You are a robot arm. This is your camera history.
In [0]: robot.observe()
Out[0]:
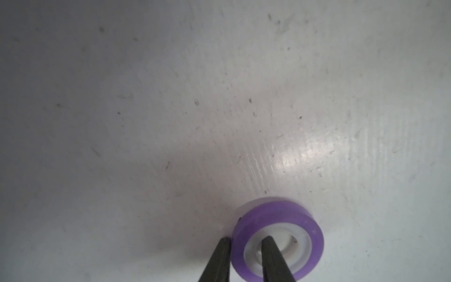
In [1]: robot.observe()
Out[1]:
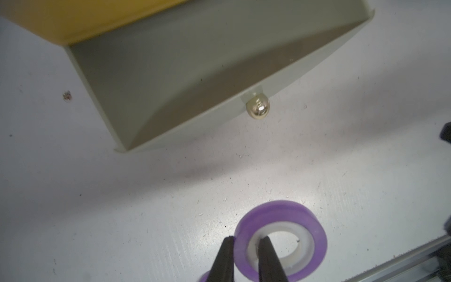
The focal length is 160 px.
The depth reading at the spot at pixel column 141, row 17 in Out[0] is 6.0 centimetres.
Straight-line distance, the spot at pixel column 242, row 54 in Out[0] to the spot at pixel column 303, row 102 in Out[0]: 3.4 centimetres.
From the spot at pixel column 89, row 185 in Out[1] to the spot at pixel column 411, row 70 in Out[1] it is 48.1 centimetres.
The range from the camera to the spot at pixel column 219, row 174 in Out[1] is 20.7 centimetres.
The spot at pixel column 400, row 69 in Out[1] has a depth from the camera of 24.4 centimetres.
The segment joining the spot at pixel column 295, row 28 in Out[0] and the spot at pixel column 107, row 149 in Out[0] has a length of 9.8 centimetres.
